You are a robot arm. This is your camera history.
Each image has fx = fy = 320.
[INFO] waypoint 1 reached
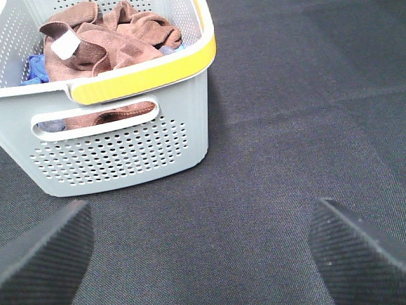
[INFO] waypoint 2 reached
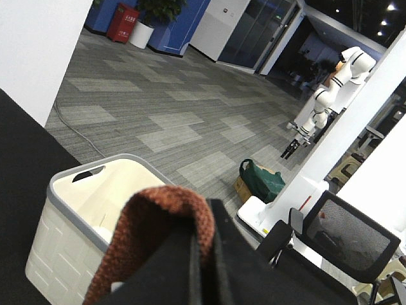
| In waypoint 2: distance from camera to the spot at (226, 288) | 6.6cm |
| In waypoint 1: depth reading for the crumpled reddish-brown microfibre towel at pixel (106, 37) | 48.9cm |
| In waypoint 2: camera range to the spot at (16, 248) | 63.4cm |
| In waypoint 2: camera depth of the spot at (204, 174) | 282.2cm |
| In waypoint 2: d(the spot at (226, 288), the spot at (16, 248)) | 69.6cm |
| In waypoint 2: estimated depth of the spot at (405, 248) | 193.7cm |
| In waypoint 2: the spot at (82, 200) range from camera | 73.7cm |
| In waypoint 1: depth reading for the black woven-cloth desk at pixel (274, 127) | 47.7cm |
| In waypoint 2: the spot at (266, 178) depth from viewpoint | 276.1cm |
